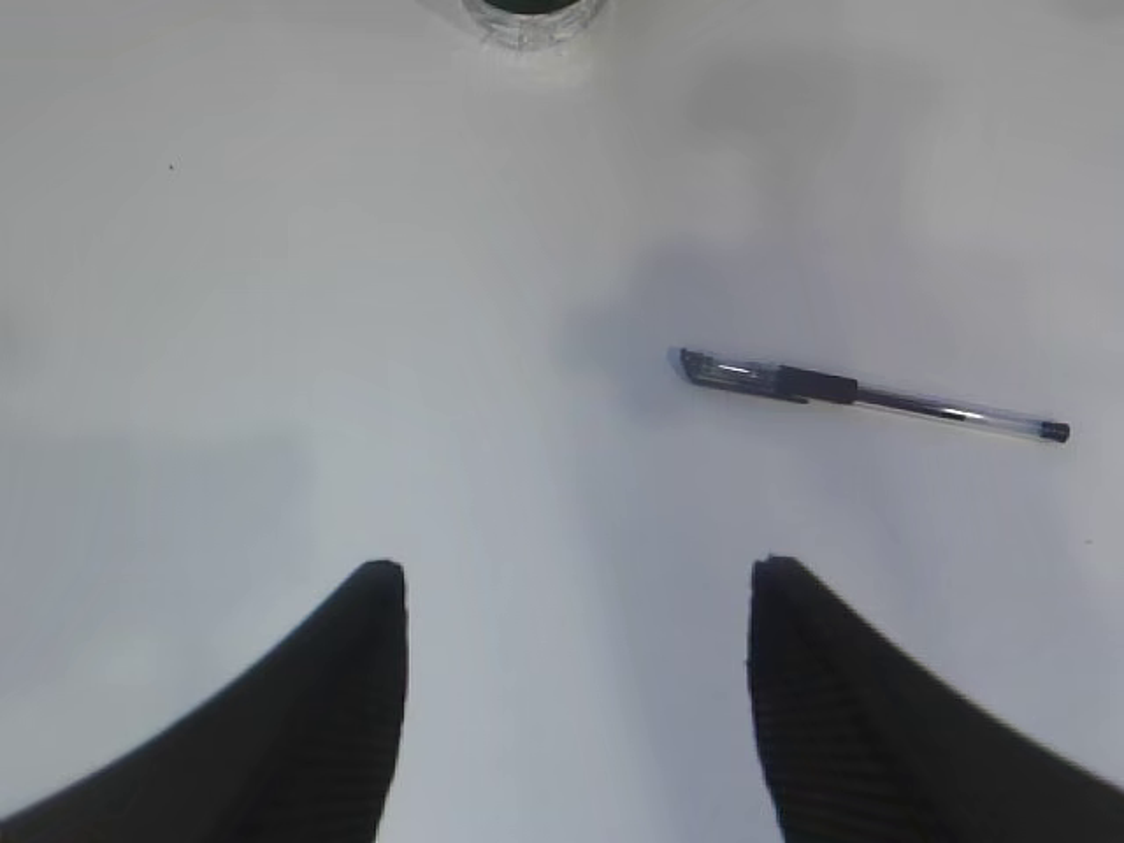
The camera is 32.2 cm above the work surface.
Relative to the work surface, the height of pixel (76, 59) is 0.0 cm.
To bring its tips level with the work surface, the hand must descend 19.8 cm.
